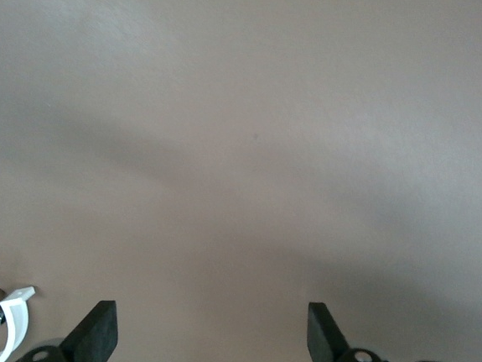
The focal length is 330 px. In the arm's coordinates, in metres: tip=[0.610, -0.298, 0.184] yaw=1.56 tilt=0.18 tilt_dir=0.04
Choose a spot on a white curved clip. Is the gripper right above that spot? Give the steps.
White curved clip: at (14, 306)
Where the gripper would land: (220, 209)
Offset right in the image ≈ -0.233 m
Offset up in the image ≈ -0.105 m
Image right, in the arm's axes = (cos(yaw), sin(yaw)) = (cos(1.56), sin(1.56)) = (0.011, 1.000)
Image up, in the arm's axes = (-sin(yaw), cos(yaw)) = (-1.000, 0.011)
Move = offset right × image right + offset up × image up = -0.233 × (0.011, 1.000) + (-0.105) × (-1.000, 0.011) = (0.102, -0.234) m
New position = tip + move = (0.610, -0.298) + (0.102, -0.234) = (0.712, -0.532) m
Distance to move = √(0.102² + (-0.234)²) = 0.255 m
Lined up (within 0.02 m)? 0.255 ≥ 0.02, so no
